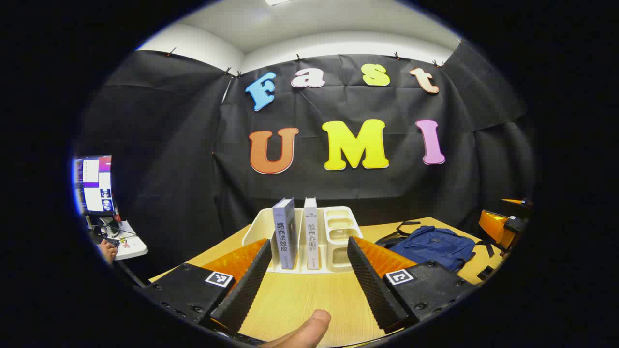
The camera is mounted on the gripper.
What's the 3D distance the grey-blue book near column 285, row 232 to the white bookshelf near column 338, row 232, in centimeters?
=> 16 cm
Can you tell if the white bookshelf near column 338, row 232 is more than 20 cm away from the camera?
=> Yes
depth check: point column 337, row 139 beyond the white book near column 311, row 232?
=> Yes
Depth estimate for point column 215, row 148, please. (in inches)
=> 33 in
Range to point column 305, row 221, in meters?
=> 0.37 m
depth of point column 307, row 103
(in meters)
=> 0.82 m
